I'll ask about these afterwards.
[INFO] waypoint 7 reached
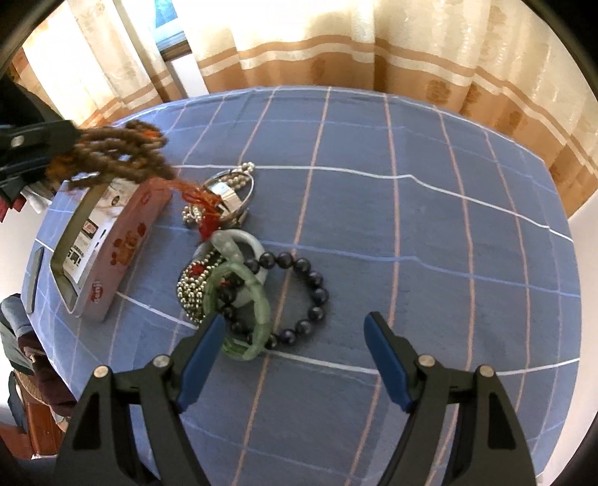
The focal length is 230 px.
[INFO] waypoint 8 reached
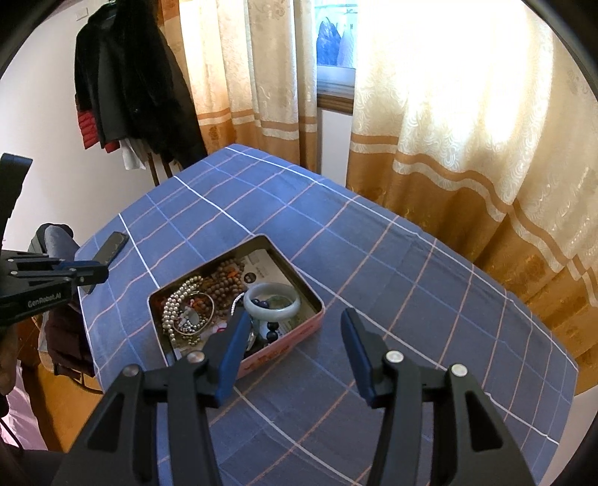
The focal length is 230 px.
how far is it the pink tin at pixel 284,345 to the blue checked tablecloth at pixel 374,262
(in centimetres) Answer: In the real scene, the pink tin at pixel 284,345 and the blue checked tablecloth at pixel 374,262 are separated by 19.0 centimetres, point to point.
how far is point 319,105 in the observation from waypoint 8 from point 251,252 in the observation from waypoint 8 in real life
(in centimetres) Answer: The estimated distance from point 319,105 in the observation from waypoint 8 to point 251,252 in the observation from waypoint 8 is 70.6 centimetres.
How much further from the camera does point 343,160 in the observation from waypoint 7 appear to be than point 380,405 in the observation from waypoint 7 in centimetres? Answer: The difference in camera distance, point 343,160 in the observation from waypoint 7 minus point 380,405 in the observation from waypoint 7, is 9.3 centimetres.
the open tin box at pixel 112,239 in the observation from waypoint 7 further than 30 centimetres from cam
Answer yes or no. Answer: No.
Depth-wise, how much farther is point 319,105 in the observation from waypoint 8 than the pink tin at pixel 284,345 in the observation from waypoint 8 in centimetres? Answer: The additional distance from the camera to point 319,105 in the observation from waypoint 8, beyond the pink tin at pixel 284,345 in the observation from waypoint 8, is 48.1 centimetres.
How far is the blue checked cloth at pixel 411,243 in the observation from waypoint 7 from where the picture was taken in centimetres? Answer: The estimated depth of the blue checked cloth at pixel 411,243 in the observation from waypoint 7 from the camera is 18.6 centimetres.
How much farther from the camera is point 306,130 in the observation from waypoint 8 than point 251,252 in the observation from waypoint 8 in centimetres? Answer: Depth-wise, point 306,130 in the observation from waypoint 8 exceeds point 251,252 in the observation from waypoint 8 by 42.9 centimetres.
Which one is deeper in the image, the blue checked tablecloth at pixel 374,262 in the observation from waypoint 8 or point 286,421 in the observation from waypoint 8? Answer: Between point 286,421 in the observation from waypoint 8 and the blue checked tablecloth at pixel 374,262 in the observation from waypoint 8, the greater distance from the camera belongs to the blue checked tablecloth at pixel 374,262 in the observation from waypoint 8.
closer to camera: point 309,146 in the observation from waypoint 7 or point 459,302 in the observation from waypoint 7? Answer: Looking at point 309,146 in the observation from waypoint 7 and point 459,302 in the observation from waypoint 7, what sits nearer the lens is point 459,302 in the observation from waypoint 7.
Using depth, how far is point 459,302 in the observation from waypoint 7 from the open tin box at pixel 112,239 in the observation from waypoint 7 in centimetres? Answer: The vector from point 459,302 in the observation from waypoint 7 to the open tin box at pixel 112,239 in the observation from waypoint 7 has a length of 34.9 centimetres.
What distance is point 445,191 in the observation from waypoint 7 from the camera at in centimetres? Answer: The depth of point 445,191 in the observation from waypoint 7 is 20.3 centimetres.
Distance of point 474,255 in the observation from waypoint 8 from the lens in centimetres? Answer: The camera depth at point 474,255 in the observation from waypoint 8 is 58.0 centimetres.
